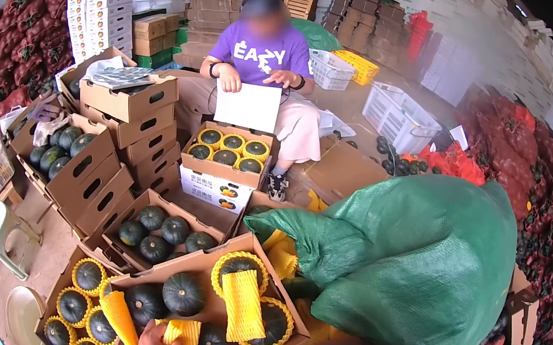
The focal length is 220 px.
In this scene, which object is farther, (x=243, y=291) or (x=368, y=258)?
(x=368, y=258)

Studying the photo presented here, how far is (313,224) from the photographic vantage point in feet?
1.63

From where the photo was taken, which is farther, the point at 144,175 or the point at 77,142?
the point at 144,175

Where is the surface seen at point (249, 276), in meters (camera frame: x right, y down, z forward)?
(-0.051, 0.203, 0.402)

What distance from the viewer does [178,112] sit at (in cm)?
102.1

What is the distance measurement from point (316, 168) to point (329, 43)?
6.373 ft

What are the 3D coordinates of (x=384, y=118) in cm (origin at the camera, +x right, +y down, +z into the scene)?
(88.0, -44.5, 163.0)

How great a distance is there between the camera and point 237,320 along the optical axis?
1.144 feet

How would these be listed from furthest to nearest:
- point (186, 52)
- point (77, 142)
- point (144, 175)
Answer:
point (186, 52), point (144, 175), point (77, 142)

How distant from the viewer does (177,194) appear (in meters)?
0.97

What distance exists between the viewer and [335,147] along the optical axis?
134.7 centimetres

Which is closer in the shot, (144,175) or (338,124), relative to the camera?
(144,175)

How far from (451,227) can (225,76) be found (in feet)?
2.73

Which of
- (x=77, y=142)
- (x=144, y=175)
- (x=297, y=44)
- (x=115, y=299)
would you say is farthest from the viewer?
(x=297, y=44)

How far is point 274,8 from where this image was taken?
0.66 metres

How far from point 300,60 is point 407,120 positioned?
39.68 inches

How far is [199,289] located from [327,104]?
6.437ft

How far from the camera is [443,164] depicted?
156.4 centimetres

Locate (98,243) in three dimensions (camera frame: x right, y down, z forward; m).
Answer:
(-0.578, 0.227, 0.530)

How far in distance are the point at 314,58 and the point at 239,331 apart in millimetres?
2304

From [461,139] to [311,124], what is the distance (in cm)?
200.7

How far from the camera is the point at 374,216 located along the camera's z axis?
493 mm

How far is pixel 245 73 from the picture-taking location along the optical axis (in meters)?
0.93
